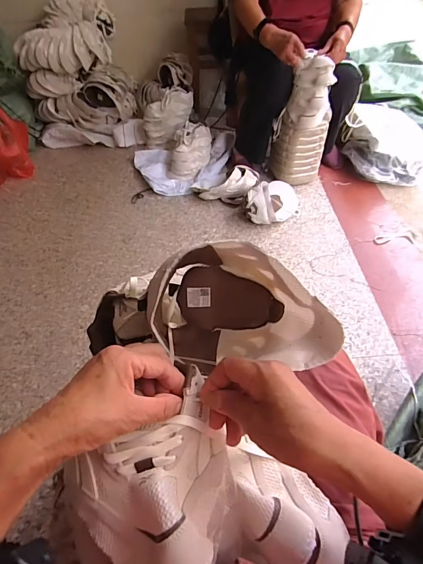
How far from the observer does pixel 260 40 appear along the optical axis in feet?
3.91

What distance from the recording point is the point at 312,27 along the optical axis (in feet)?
4.27

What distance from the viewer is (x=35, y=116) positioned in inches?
68.29

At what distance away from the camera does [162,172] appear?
1.52 m

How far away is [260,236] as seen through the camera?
1283 mm

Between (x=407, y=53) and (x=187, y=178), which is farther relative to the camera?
(x=407, y=53)

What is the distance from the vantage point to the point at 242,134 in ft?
4.85

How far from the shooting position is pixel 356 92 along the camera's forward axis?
1294 mm

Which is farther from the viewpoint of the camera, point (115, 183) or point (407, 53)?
point (407, 53)

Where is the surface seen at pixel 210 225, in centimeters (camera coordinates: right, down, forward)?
(-0.3, -20.8, 132.3)

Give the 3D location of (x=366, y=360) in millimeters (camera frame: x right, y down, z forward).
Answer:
(413, 210, 965)

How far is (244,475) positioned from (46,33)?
1871mm

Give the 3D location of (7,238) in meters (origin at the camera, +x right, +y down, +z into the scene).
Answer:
(-0.725, -0.153, 1.286)

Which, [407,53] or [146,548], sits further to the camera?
[407,53]

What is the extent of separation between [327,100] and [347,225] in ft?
1.41

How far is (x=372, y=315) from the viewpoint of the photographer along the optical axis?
1.05m

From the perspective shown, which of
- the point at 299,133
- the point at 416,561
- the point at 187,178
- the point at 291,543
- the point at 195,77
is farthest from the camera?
the point at 195,77

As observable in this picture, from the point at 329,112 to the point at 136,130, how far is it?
35.20 inches

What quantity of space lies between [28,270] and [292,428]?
45.22 inches

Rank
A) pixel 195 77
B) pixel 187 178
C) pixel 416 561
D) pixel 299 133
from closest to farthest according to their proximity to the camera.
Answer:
pixel 416 561 → pixel 299 133 → pixel 187 178 → pixel 195 77

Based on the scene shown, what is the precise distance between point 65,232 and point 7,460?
3.866 ft

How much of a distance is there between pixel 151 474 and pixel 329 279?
0.96 m

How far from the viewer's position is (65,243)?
1.27m
